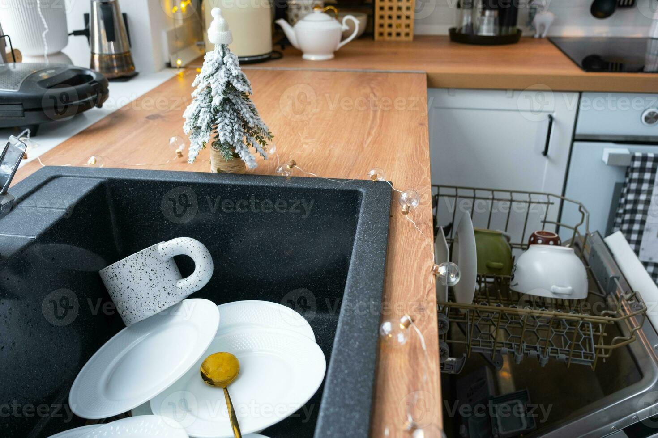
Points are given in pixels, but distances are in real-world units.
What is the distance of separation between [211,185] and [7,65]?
22.4 inches

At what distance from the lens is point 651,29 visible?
209 centimetres

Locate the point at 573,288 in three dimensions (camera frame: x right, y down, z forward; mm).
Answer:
(434, 124, 982)

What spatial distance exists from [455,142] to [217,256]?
100 centimetres

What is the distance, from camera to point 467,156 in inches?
66.4

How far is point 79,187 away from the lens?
842mm

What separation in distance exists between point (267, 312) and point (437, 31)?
1759 mm

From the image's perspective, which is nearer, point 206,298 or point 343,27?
point 206,298

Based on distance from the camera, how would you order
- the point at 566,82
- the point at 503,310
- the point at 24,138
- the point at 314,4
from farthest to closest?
1. the point at 314,4
2. the point at 566,82
3. the point at 24,138
4. the point at 503,310

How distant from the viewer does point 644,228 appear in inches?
62.7

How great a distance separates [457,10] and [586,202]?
98cm

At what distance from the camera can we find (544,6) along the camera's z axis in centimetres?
210

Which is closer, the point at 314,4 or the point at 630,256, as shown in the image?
the point at 630,256

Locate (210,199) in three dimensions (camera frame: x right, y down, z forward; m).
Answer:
(-0.19, -0.03, 0.87)

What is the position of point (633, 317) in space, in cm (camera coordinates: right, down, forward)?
(48, 16, 88)

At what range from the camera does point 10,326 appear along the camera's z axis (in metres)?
0.66

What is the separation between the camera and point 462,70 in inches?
62.1

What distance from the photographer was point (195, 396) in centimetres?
69

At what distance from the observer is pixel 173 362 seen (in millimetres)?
726

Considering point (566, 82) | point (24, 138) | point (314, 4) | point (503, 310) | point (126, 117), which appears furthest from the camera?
point (314, 4)

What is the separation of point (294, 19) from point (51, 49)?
0.95 m

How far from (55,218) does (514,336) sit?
2.32 ft

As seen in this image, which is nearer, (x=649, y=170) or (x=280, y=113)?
(x=280, y=113)
